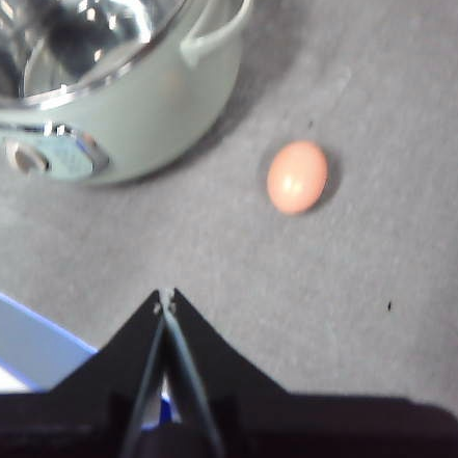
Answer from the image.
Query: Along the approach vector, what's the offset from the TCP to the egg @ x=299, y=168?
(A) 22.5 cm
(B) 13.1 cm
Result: (A) 22.5 cm
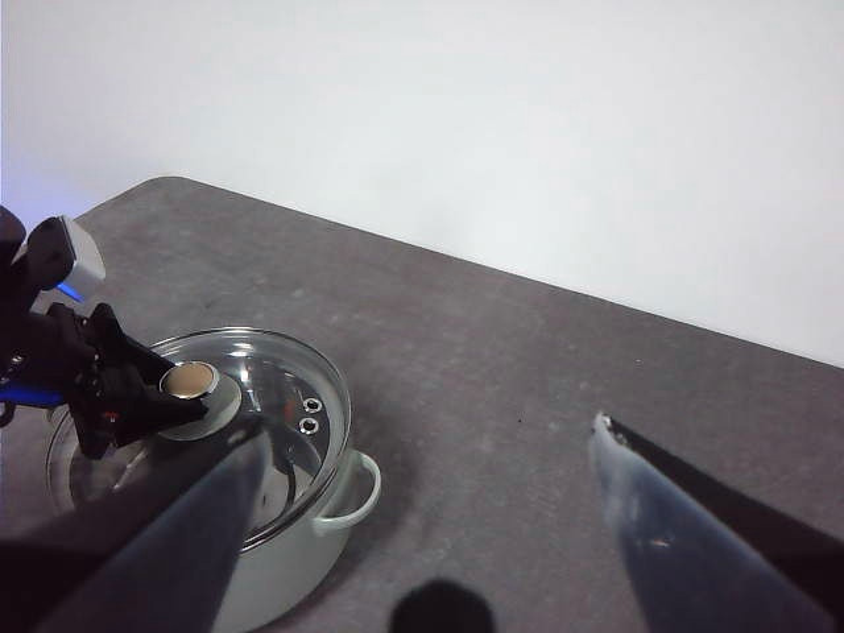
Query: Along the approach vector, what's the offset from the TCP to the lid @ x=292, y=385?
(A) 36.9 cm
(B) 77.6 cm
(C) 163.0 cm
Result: (A) 36.9 cm
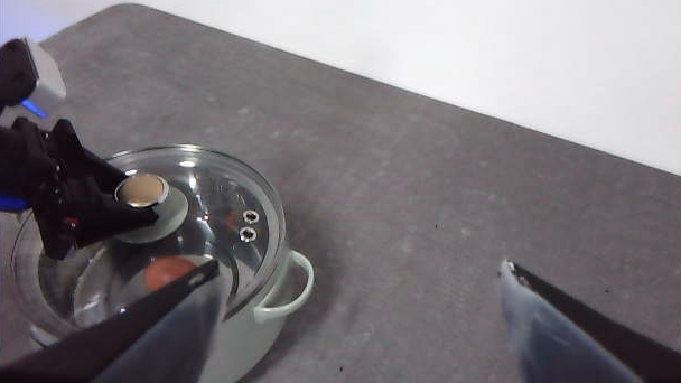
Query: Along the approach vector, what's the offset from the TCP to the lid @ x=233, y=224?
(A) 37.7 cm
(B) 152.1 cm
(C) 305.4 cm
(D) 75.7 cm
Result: (A) 37.7 cm
